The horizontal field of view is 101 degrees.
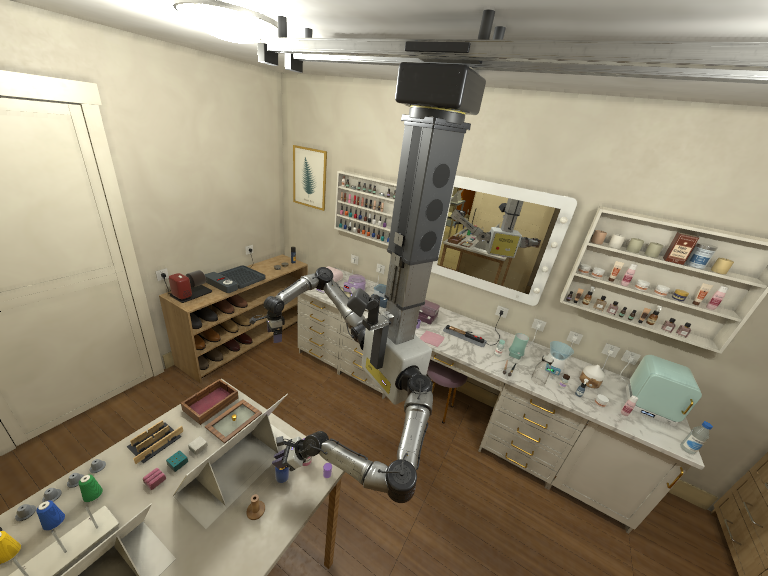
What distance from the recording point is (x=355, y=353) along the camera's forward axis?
276.4 cm

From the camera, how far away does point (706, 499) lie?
223.9 centimetres

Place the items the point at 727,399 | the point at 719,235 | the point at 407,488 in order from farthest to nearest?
1. the point at 727,399
2. the point at 719,235
3. the point at 407,488

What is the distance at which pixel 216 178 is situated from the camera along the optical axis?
8.697 feet

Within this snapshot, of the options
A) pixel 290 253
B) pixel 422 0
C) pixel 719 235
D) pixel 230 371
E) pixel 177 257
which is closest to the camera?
pixel 422 0

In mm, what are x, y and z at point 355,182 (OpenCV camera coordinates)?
(-252, -934, 2818)

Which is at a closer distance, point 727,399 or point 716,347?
point 716,347

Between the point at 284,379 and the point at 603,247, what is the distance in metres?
2.654

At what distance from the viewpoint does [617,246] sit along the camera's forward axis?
1.935m

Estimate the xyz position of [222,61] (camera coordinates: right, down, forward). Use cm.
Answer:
(-121.5, -170.4, 239.4)

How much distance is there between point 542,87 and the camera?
1832mm

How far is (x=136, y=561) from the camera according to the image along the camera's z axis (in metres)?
0.993

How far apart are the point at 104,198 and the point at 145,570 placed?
6.794 ft

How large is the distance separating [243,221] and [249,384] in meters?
1.499

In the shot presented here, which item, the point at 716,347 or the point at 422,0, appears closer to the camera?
the point at 422,0

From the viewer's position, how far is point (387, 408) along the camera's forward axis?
272.6 centimetres

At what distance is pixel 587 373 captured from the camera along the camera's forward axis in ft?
6.826

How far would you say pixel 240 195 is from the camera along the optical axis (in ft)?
9.501

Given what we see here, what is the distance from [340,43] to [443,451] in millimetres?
2543

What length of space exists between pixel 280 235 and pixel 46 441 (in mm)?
2376

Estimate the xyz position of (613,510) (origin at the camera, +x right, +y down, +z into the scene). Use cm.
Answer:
(147.2, 142.7, 204.1)

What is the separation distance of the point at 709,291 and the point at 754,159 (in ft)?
2.343

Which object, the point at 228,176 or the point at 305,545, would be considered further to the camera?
the point at 228,176
